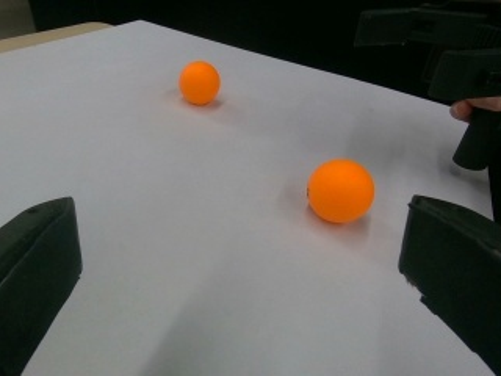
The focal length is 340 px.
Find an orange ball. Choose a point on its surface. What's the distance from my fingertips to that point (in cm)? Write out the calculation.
Where the fingertips would meet: at (234, 210), depth ≈ 11.4 cm
Orange ball: at (340, 188), depth ≈ 20.0 cm
Ahead = object depth − fingertip depth = 20.0 − 11.4 = 8.6 cm
Right of the fingertips ≈ 7.0 cm
Down from the fingertips ≈ -0.7 cm
Total distance = √(ahead² + right² + down²) = √(8.6² + 7.0² + (-0.7)²) = 11.1 cm
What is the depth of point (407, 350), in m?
0.161
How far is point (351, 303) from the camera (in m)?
0.178
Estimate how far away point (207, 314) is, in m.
0.164
